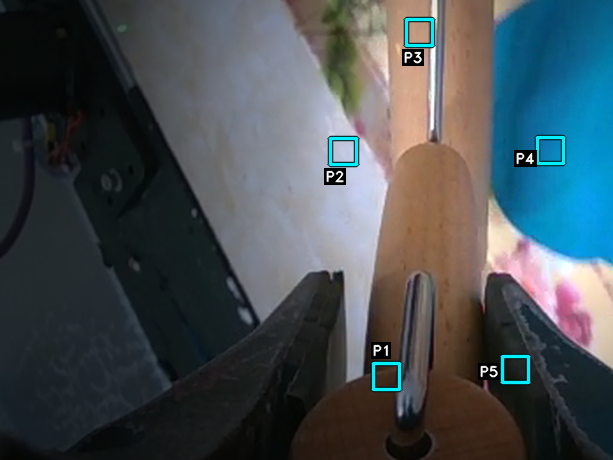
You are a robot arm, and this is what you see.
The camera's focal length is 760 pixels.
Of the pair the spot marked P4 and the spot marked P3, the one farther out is the spot marked P4.
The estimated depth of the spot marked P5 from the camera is 4in.
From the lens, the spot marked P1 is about 4in away.
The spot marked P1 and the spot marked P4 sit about 7in from each other.
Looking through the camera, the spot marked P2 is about 13in away.
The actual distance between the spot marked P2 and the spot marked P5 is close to 9in.
